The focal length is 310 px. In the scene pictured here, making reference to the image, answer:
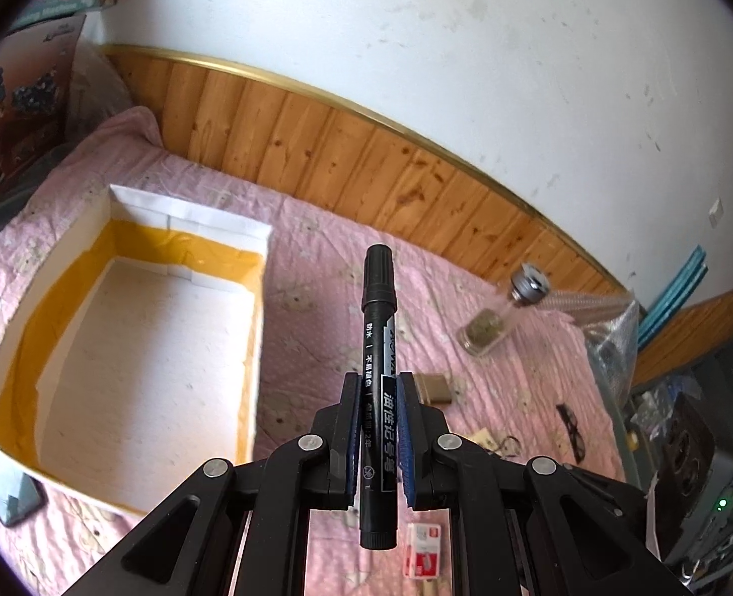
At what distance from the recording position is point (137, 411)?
23.7 cm

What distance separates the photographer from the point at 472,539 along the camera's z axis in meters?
0.046

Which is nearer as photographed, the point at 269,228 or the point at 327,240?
the point at 269,228

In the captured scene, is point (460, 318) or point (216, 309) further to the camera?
point (460, 318)

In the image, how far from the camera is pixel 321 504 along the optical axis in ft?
0.222

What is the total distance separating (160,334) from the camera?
1.002 feet

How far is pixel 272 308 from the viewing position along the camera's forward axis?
41.2 cm

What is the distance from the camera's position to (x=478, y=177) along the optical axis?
0.582 meters

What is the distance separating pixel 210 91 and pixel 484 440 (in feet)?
2.542

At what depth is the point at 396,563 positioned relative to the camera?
0.243 m

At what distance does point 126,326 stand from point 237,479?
0.330m

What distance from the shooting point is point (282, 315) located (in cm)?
41.3

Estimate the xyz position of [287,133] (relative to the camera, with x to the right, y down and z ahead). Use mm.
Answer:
(-155, -320, 532)

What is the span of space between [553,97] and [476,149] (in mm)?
211

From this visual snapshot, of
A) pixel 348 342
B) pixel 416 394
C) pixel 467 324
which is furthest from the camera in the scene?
pixel 467 324

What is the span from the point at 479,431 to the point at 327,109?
2.005ft

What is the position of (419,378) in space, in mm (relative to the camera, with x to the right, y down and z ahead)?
(67, 103, 385)
